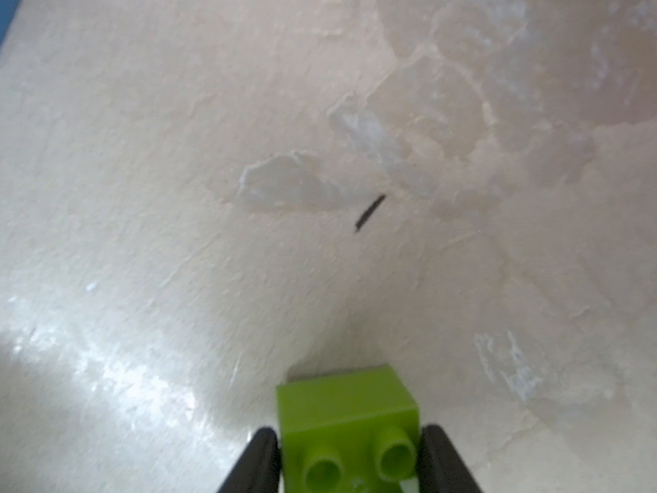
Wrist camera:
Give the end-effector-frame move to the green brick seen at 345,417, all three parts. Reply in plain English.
Shift 0.1 centimetres to the left, 1.3 centimetres up and 0.1 centimetres back.
